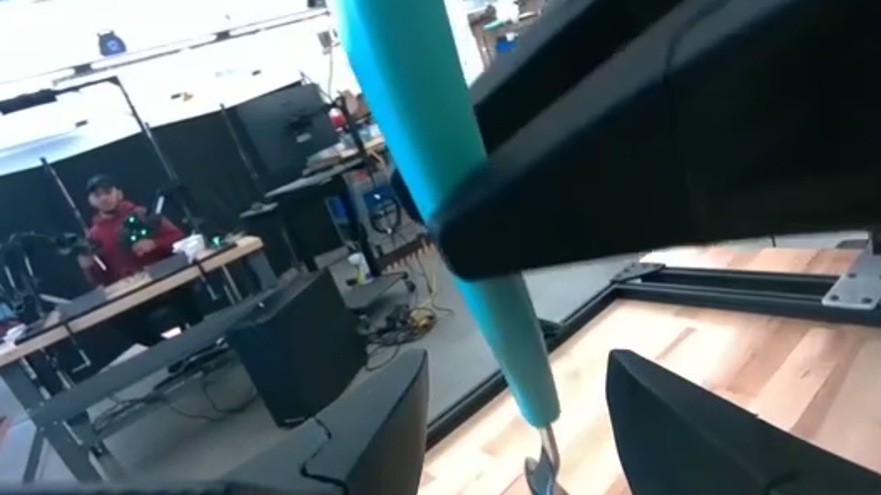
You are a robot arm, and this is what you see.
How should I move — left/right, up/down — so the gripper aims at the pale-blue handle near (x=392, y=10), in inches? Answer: 0.7 inches to the left, then 2.5 inches up
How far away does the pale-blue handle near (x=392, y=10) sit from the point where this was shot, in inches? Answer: about 2.3 inches
